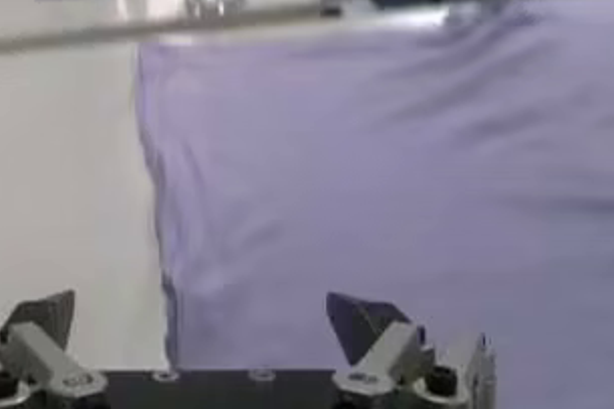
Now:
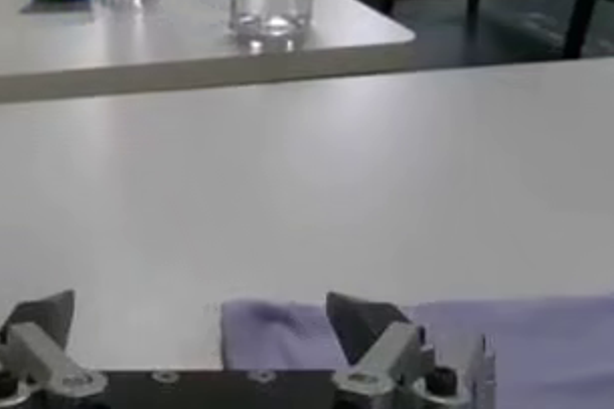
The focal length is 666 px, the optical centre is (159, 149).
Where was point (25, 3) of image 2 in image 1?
out of view
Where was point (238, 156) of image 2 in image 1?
[150, 76]
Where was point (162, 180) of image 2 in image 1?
[95, 90]
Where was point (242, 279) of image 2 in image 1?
[121, 134]
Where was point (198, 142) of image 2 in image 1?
[127, 69]
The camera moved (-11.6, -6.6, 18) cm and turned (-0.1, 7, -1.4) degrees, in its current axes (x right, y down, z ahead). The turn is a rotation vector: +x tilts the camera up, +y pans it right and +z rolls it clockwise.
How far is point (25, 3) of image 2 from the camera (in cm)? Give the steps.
Same point in image 1: out of view, so can't triangulate
Estimated depth ≈ 63.9 cm
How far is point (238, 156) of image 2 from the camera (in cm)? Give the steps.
Same point in image 1: (150, 76)
Lens distortion: small
Corrected for the turn = (150, 76) rotated by (0.1, -7, 1.4) degrees = (70, 73)
Shift in x = 70 - 238 = -168 px
Pixels from centre = 70 - 159 = -89 px
Depth = (focal length × move right - pixels from centre × move ahead) / shift = (666 × (-11.6) - (-89) × 18) / (-168) = (-7725.6 - (-1602)) / (-168) = -6123.6 / (-168) = 36.5 cm
